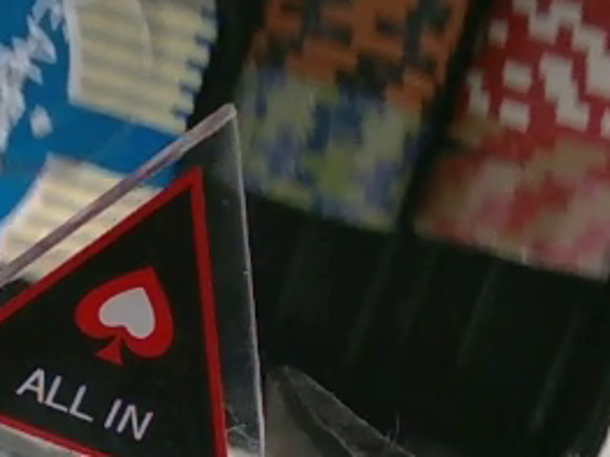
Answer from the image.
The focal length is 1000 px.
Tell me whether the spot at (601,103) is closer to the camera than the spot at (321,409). no
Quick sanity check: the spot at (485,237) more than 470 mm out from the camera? no
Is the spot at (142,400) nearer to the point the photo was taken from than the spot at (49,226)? yes
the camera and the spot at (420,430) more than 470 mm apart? no
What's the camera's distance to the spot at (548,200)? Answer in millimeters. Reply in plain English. The spot at (548,200) lies at roughly 210 mm from the camera.
